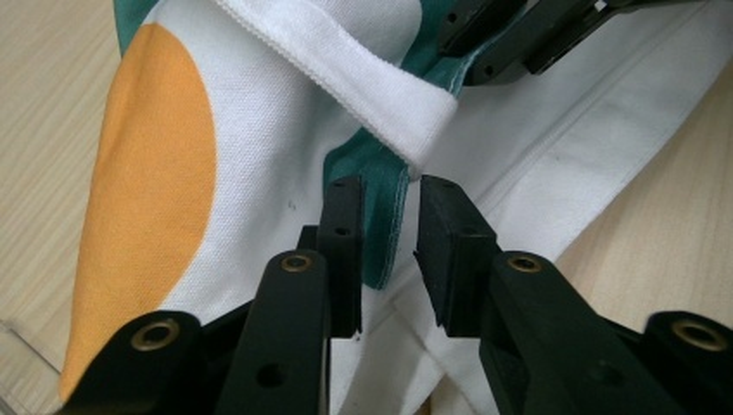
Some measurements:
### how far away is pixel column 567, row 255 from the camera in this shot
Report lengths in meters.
0.145m

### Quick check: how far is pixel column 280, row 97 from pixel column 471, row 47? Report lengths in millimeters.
64mm

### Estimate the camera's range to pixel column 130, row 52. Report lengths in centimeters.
13.2cm

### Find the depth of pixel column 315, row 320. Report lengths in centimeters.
5.8cm

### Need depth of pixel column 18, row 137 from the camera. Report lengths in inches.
9.1in

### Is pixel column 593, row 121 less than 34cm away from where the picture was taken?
yep

